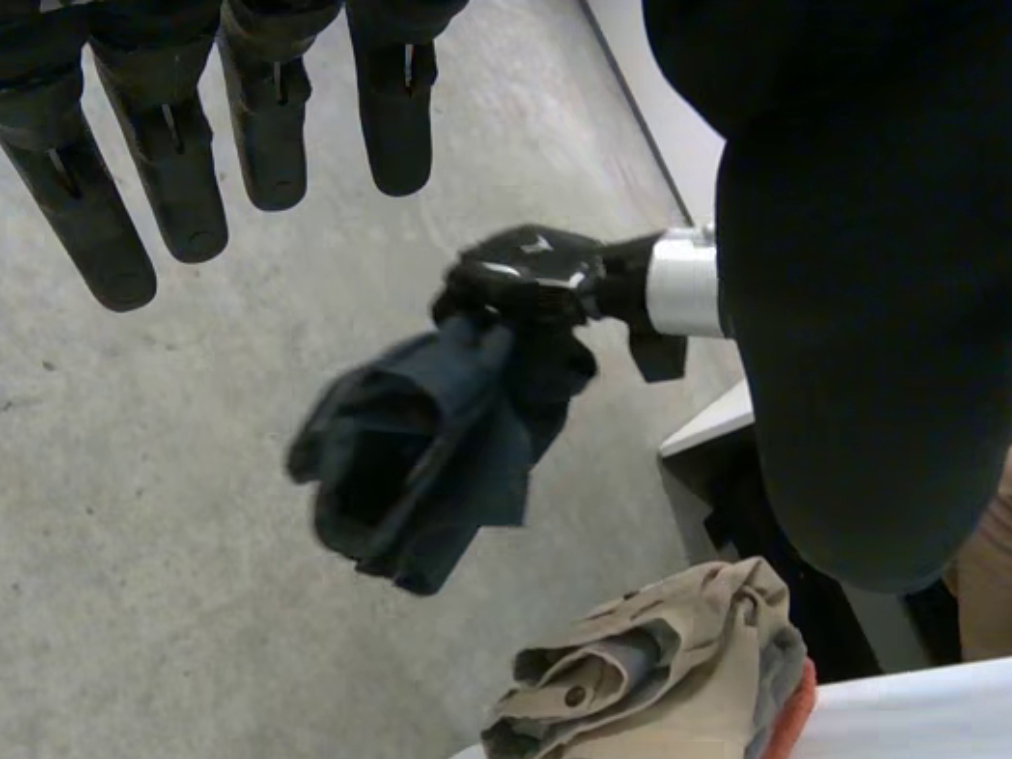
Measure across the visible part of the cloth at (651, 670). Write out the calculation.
True size ~ 18.8 cm
Edge pixels: (514, 667), (757, 673)
Size in the image = sqrt((757 - 514)**2 + (673 - 667)**2) = 243 px
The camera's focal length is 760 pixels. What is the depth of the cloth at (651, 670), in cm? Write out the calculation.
Distance = focal length * true size / size in the image = 760 * 18.8 / 243 = 58.8 cm
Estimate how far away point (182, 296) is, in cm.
90.0
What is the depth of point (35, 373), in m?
0.735
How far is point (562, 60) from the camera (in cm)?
220.9
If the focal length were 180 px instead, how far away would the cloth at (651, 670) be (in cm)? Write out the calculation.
Distance = focal length * true size / size in the image = 180 * 18.8 / 243 = 13.9 cm
